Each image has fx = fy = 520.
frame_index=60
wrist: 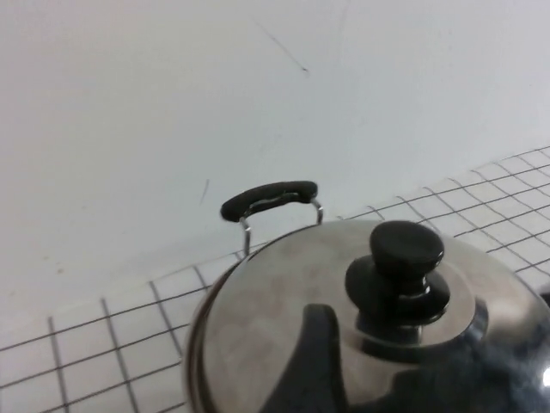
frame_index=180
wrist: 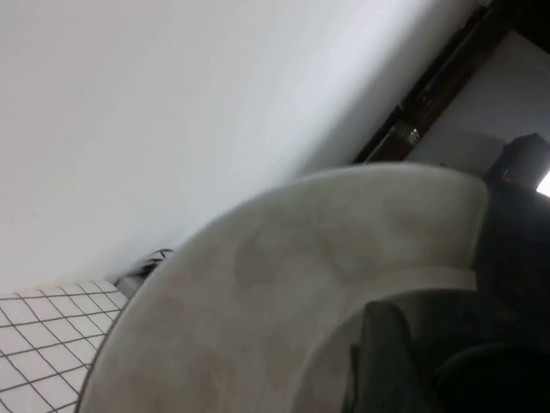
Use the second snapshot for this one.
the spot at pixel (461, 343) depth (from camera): 15.2 centimeters.
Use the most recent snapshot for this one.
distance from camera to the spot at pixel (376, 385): 7.9 centimeters.
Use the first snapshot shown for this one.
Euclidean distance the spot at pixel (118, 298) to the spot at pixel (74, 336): 5.1 centimeters.
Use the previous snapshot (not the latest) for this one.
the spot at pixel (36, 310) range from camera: 45.1 centimeters.
